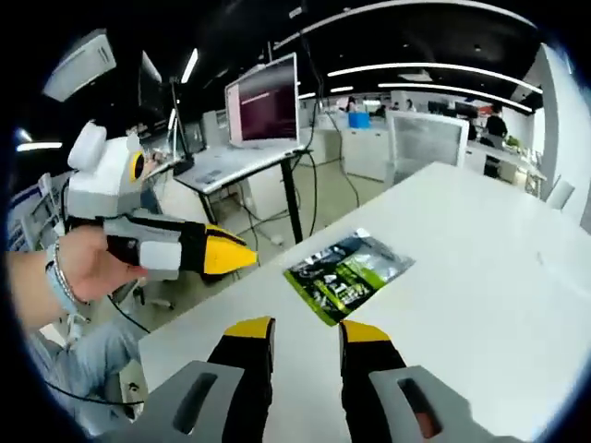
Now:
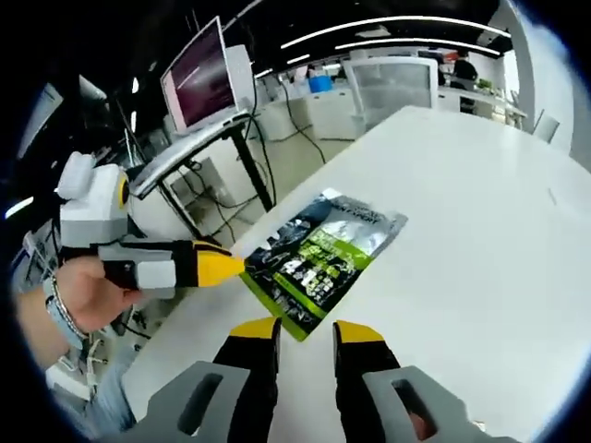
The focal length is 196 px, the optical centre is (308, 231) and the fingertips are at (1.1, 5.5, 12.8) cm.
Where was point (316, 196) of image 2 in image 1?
[351, 233]
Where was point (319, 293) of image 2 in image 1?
[346, 298]
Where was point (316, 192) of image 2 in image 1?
[351, 230]
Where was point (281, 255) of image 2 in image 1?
[319, 270]
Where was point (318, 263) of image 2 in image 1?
[348, 280]
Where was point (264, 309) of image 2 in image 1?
[304, 304]
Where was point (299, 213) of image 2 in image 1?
[338, 243]
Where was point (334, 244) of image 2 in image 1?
[361, 269]
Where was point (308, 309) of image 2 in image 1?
[338, 308]
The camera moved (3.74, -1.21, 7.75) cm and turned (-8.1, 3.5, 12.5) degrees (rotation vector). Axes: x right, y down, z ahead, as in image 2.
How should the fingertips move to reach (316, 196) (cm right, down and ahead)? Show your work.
In image 1: (351, 233)
Lens distortion: too large to triangulate
Estimated depth ≈ 26.7 cm
Right of the camera = (x − centre x) × depth ÷ focal length = (316 − 308) × 26.7 ÷ 196 = 1.1 cm
Down from the camera = (y − centre y) × depth ÷ focal length = (196 − 231) × 26.7 ÷ 196 = -4.8 cm
Offset = (right, down, depth) − fingertips = (1.1, -4.8, 26.7) − (1.1, 5.5, 12.8) = (0.0, -10.3, 13.9) cm
If I closed now, would that point be between the fingertips? no
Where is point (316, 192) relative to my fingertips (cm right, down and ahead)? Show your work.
In image 1: (351, 230)
Lens distortion: small
Without the rotation = (351, 230) rotated by (8.1, -3.5, -12.5) degrees = (335, 194)
Disparity in x = 335 − 316 = 19 px
Pixels from centre = 335 − 308 = 27 px
Depth = (focal length × move right − pixels from centre × move ahead) ÷ disparity = (196 × 3.74 − 27 × 7.75) ÷ 19 = (733.04 − 209.25) ÷ 19 = 523.79 ÷ 19 = 27.6 cm
Right of the camera = (x − centre x) × depth ÷ focal length = (316 − 308) × 27.6 ÷ 196 = 1.1 cm
Down from the camera = (y − centre y) × depth ÷ focal length = (192 − 231) × 27.6 ÷ 196 = -5.5 cm
Offset = (right, down, depth) − fingertips = (1.1, -5.5, 27.6) − (1.1, 5.5, 12.8) = (0.0, -11.0, 14.8) cm
If I closed now, would that point be between the fingertips? no
